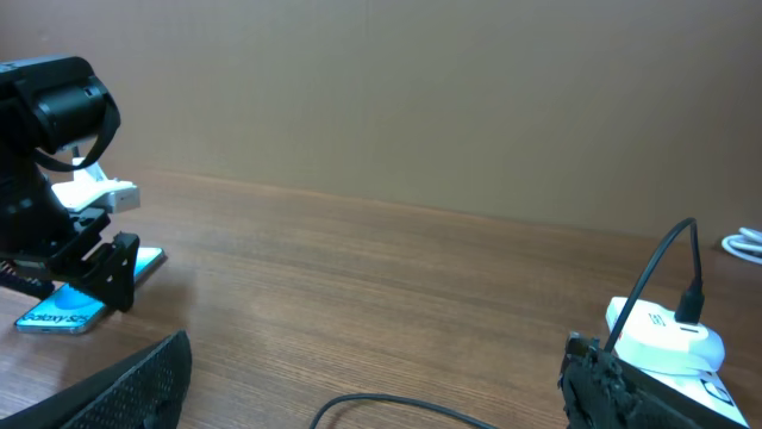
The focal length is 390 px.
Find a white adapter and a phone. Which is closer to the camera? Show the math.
White adapter: pixel (662, 346), depth ≈ 28.8 cm
Phone: pixel (69, 311), depth ≈ 36.7 cm
Comparison: 28.8 < 36.7
Closer to the camera: white adapter
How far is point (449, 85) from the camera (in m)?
0.549
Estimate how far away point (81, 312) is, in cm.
36.6
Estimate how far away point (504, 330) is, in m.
0.374
